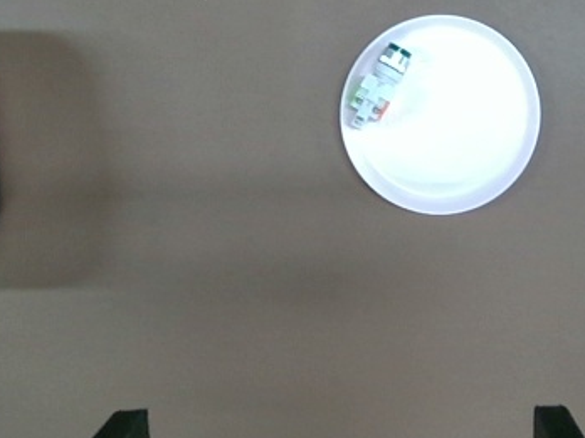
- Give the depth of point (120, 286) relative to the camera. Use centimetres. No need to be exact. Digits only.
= 69
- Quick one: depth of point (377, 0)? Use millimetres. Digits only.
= 596
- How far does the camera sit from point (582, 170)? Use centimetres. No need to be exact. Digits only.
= 59
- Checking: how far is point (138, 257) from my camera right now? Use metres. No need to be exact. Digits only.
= 0.69
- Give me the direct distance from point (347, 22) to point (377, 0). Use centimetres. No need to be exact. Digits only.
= 3
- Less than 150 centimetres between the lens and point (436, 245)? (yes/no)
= Yes.
